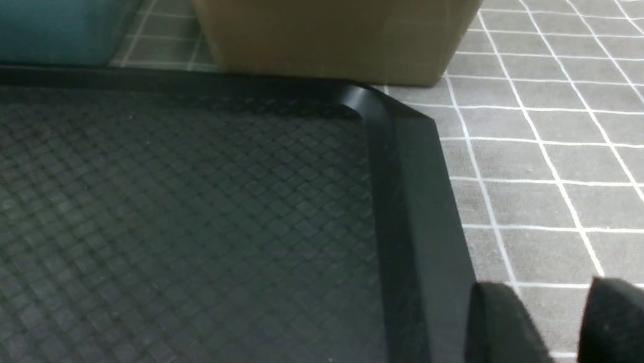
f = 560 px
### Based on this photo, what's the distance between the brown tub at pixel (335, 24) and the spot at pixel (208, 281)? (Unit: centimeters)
18.6 cm

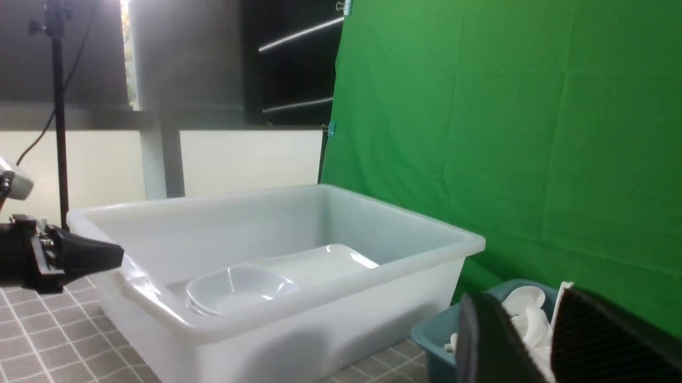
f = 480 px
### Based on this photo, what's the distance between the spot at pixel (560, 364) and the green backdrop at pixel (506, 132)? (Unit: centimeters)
69.4 cm

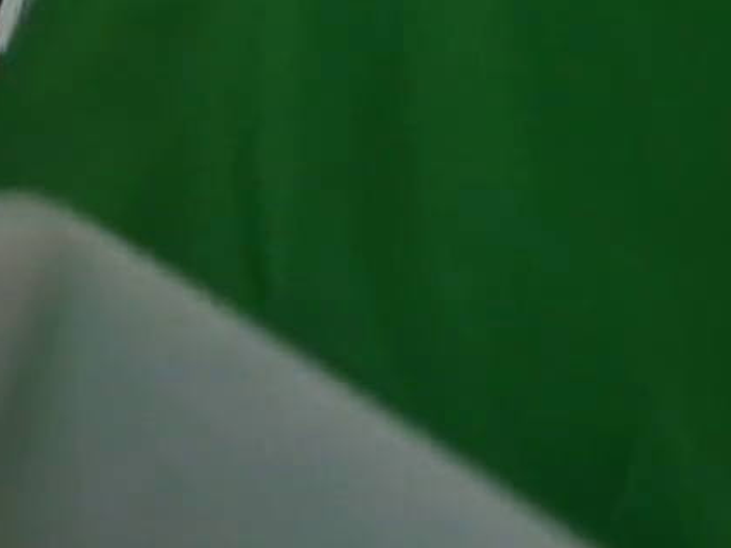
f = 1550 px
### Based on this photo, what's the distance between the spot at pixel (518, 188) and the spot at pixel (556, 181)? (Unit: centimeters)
1.6 cm

